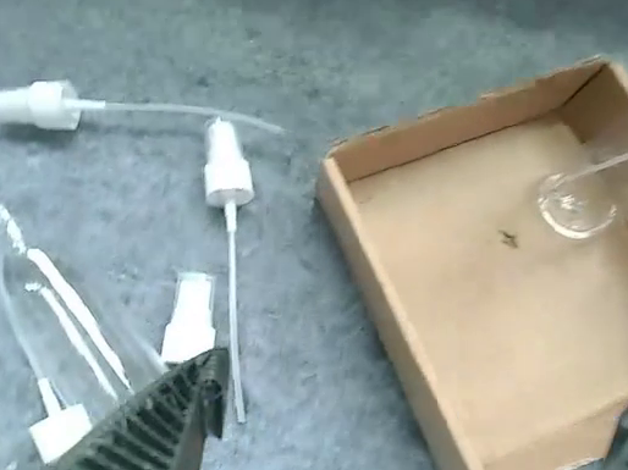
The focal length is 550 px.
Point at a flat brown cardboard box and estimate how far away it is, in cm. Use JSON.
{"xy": [457, 287], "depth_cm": 27.4}
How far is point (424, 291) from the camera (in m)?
0.273
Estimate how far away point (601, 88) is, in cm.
27.4
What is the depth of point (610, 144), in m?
0.236
